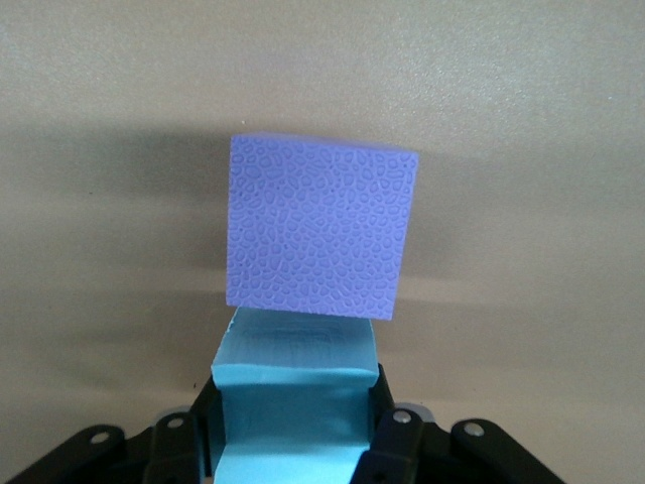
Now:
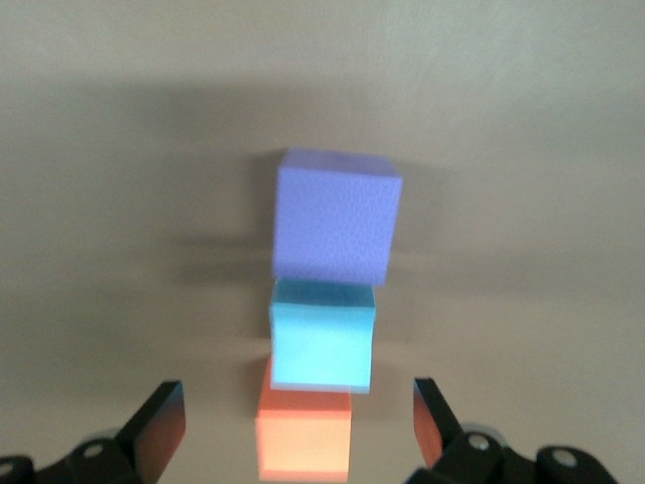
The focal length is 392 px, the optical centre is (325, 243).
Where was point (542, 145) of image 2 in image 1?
[606, 128]
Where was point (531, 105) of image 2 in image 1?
[591, 72]
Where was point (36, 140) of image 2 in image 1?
out of view
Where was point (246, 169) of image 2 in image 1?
[203, 160]
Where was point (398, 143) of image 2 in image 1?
[409, 125]
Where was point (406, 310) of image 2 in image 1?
[420, 356]
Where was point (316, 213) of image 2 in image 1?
[288, 204]
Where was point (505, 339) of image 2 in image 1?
[555, 398]
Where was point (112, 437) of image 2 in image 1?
on the gripper
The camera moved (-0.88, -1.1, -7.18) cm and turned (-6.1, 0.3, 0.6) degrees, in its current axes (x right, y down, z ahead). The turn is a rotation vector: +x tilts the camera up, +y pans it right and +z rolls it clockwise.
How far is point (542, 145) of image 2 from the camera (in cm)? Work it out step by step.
In image 1: (606, 128)
Lens distortion: small
Corrected for the turn = (606, 128) rotated by (6.1, -0.3, -0.6) degrees = (612, 78)
Parallax in x = 612 - 542 = 70 px
Pixels from centre = 612 - 325 = 287 px
Depth = (focal length * move right - pixels from centre * move ahead) / parallax = (392 * (-0.88) - 287 * (-7.18)) / 70 = (-344.96 - (-2060.66)) / 70 = 1715.7 / 70 = 24.5 cm
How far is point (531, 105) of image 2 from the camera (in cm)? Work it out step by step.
In image 1: (591, 72)
Lens distortion: small
Corrected for the turn = (591, 72) rotated by (6.1, -0.3, -0.6) degrees = (600, 17)
Parallax in y = 17 - 105 = -88 px
Pixels from centre = 17 - 243 = -226 px
Depth = (focal length * move down - pixels from centre * move ahead) / parallax = (392 * (-1.1) - (-226) * (-7.18)) / (-88) = (-431.2 - 1622.68) / (-88) = -2053.88 / (-88) = 23.3 cm
